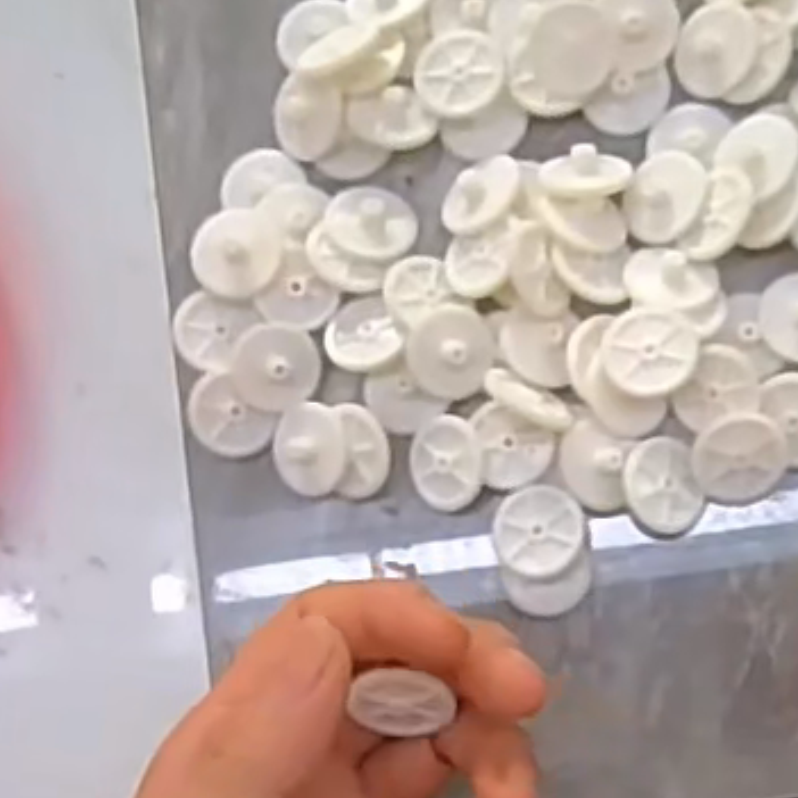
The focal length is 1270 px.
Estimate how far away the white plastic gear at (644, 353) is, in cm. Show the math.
Opposite edges: (599, 353), (699, 353)
Physical size ≈ 2.3 cm
Apparent size = 699 - 599 = 100 px
Distance from the camera = focal length × physical size / apparent size = 1270 × 2.3 / 100 = 29.2 cm
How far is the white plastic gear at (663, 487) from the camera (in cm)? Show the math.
Opposite edges: (663, 436), (663, 539)
Physical size ≈ 2.4 cm
Apparent size = 539 - 436 = 103 px
Distance from the camera = focal length × physical size / apparent size = 1270 × 2.4 / 103 = 29.6 cm
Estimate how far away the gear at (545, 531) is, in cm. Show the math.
Opposite edges: (542, 482), (542, 580)
Physical size ≈ 2.3 cm
Apparent size = 580 - 482 = 98 px
Distance from the camera = focal length × physical size / apparent size = 1270 × 2.3 / 98 = 29.8 cm
